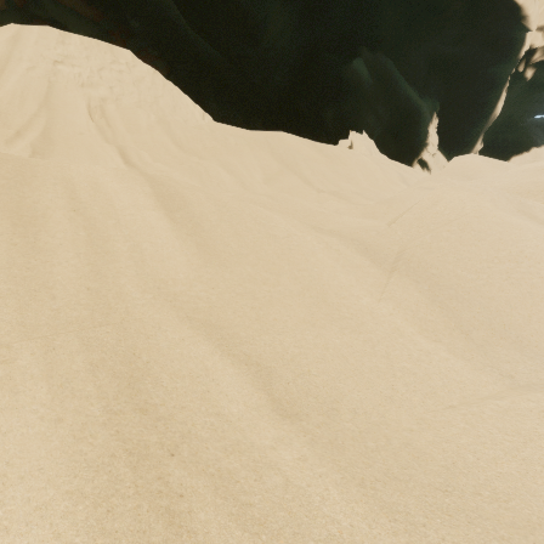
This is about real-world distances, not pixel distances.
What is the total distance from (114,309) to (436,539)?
78.0 inches

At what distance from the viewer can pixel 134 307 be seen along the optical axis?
2.48 m

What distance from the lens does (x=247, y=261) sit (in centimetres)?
306

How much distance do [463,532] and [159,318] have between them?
69.5 inches

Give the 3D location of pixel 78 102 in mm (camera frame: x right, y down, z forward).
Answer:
(-5250, -4660, 10466)

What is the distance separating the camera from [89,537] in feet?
3.91

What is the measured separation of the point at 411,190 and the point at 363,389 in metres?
6.45

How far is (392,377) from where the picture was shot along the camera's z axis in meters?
2.16

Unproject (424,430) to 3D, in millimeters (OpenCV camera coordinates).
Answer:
(699, 707, 1820)

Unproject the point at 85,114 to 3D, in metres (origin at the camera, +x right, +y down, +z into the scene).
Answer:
(-4.96, -4.26, 10.32)

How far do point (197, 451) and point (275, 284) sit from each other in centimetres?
145

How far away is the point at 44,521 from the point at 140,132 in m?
10.7

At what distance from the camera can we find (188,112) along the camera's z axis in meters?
14.8

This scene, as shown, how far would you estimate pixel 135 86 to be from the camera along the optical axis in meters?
13.4

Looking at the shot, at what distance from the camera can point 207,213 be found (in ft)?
11.9

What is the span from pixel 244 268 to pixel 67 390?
148cm

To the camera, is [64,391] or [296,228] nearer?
[64,391]

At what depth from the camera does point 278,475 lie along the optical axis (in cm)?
145

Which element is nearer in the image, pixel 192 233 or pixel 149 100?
pixel 192 233

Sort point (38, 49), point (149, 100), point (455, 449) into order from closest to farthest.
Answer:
1. point (455, 449)
2. point (38, 49)
3. point (149, 100)

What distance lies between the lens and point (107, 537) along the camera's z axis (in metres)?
1.19

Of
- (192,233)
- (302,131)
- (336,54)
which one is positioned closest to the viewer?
(192,233)

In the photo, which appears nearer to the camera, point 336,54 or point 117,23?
point 117,23
